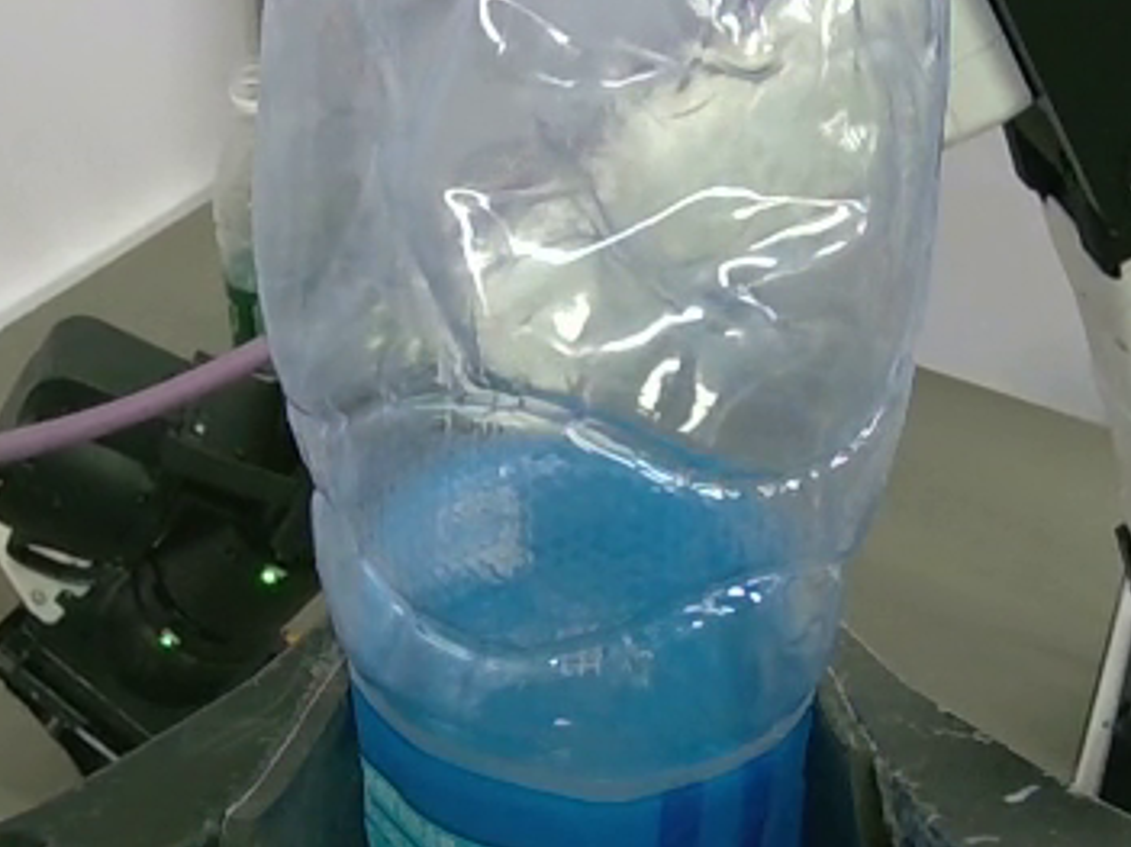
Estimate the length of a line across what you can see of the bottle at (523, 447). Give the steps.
True size ≈ 4.8 cm
Edges: (304, 447), (894, 447)
Size in the image = 894 - 304 = 590 px
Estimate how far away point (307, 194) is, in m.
0.097
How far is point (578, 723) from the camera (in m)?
0.094
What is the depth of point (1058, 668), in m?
0.660
